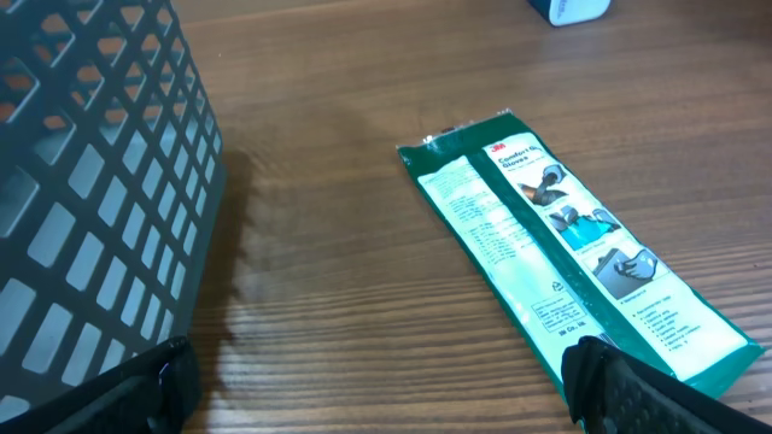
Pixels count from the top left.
- Does the packet sit on the left-hand side of the gripper in this picture?
A: Yes
B: No
- B: No
